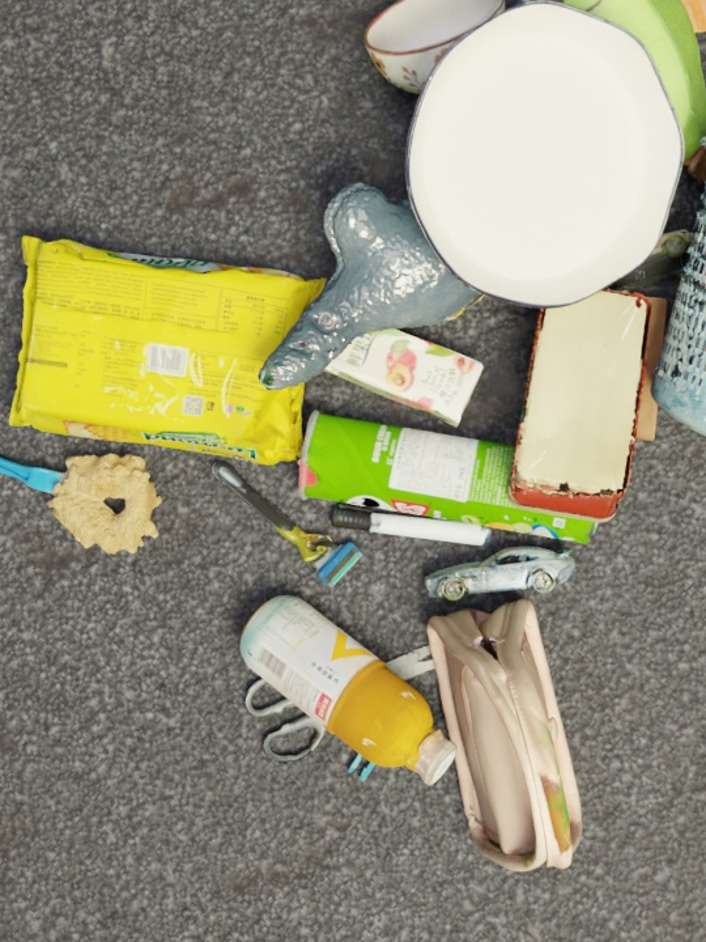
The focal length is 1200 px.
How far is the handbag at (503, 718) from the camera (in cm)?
86.3
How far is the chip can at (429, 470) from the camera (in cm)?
94.7
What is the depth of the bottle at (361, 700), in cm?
92.9
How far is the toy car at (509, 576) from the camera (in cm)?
95.4
